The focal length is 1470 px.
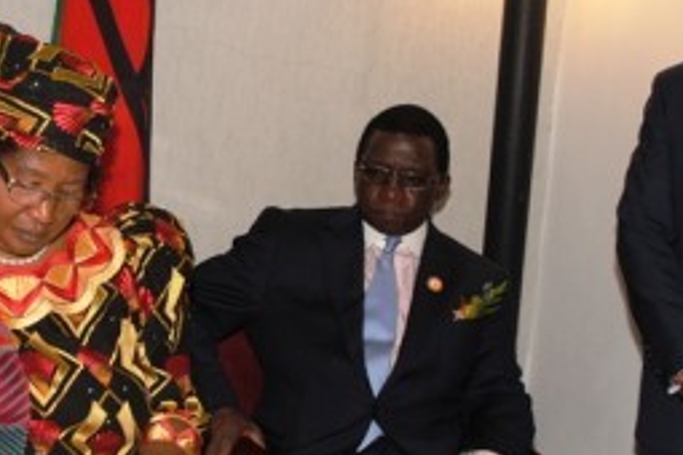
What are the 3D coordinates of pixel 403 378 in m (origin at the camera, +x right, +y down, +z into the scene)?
(0.14, 0.33, 3.27)

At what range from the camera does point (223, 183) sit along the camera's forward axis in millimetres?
4028

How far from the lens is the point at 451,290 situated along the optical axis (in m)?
3.32

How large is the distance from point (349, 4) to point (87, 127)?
6.57 ft

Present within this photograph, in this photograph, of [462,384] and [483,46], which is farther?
[483,46]

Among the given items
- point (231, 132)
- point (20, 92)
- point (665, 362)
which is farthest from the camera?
point (231, 132)

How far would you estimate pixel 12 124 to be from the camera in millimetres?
2140

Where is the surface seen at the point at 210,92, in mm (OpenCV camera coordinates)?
(-356, -366, 3978)

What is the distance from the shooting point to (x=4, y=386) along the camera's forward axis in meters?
2.21

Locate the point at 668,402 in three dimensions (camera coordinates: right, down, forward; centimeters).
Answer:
(67, 36, 311)

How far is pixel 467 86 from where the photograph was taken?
4230mm

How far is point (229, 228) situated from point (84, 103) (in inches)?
75.2

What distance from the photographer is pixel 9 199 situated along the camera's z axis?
2196 millimetres

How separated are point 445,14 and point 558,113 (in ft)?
1.46

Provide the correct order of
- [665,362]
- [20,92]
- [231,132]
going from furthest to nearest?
[231,132] → [665,362] → [20,92]

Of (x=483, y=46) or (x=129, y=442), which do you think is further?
(x=483, y=46)

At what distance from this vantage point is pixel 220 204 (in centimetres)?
403

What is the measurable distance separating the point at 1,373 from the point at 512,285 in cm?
158

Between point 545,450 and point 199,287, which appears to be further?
point 545,450

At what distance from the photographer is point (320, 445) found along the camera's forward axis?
3.26 m

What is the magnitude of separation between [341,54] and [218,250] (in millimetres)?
638

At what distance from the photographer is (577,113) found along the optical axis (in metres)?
4.21

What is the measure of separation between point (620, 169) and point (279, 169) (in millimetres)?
913
